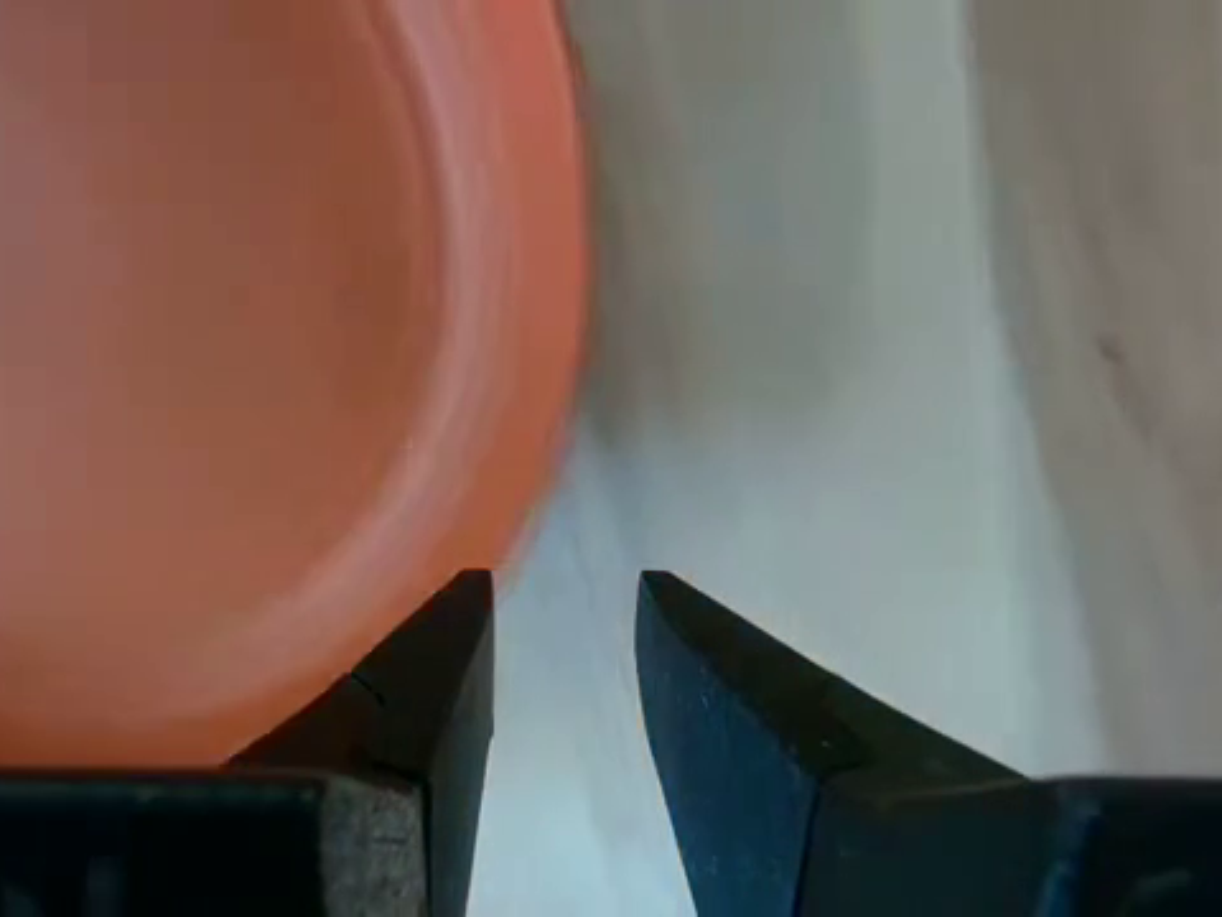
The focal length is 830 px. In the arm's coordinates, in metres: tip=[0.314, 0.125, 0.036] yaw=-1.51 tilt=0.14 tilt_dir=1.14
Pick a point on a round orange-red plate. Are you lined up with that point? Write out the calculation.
Round orange-red plate: at (133, 253)
Where the gripper would land: (585, 496)
Offset right in the picture: about -0.079 m
Offset up in the picture: about 0.044 m
Picture right, in the arm's axes = (cos(yaw), sin(yaw)) = (cos(-1.51), sin(-1.51)) = (0.061, -0.998)
Picture up, in the arm's axes = (-sin(yaw), cos(yaw)) = (0.998, 0.061)
Move = offset right * picture right + offset up * picture up = -0.079 * (0.061, -0.998) + 0.044 * (0.998, 0.061) = (0.039, 0.082) m
New position = tip + move = (0.314, 0.125) + (0.039, 0.082) = (0.353, 0.207) m
Length of the move = sqrt(0.039^2 + 0.082^2) = 0.091 m
Lined up (within 0.02 m)? 0.091 >= 0.02, so no
